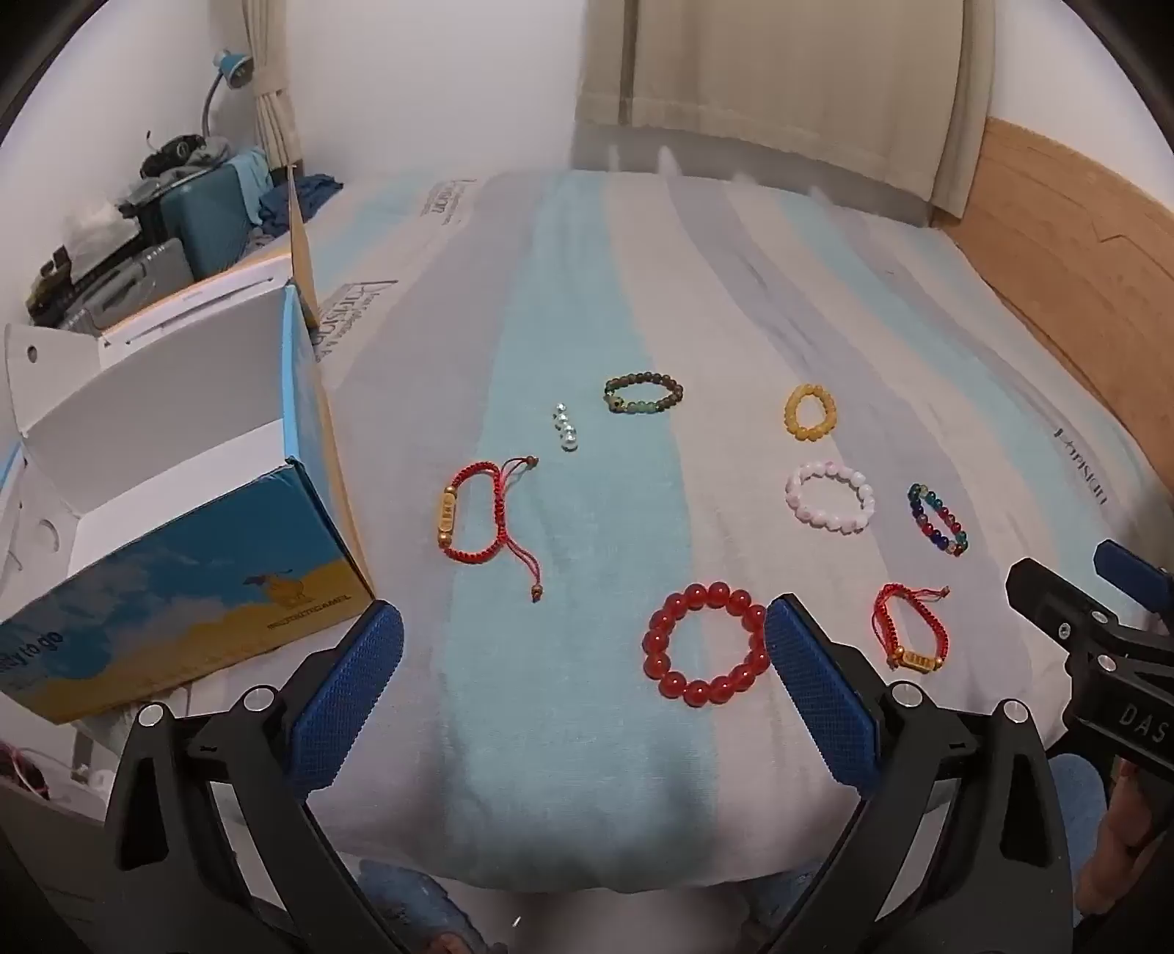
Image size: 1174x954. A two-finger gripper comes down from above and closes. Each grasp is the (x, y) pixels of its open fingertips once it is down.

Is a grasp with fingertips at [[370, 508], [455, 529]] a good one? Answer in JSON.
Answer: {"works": false, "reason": "blocked"}

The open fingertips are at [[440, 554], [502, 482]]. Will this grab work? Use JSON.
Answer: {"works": false, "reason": "finger_hits_object"}

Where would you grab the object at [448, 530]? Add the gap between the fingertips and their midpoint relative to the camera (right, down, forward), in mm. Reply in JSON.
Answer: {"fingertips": [[424, 489], [534, 522]], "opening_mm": 81, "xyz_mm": [-69, 15, 286]}

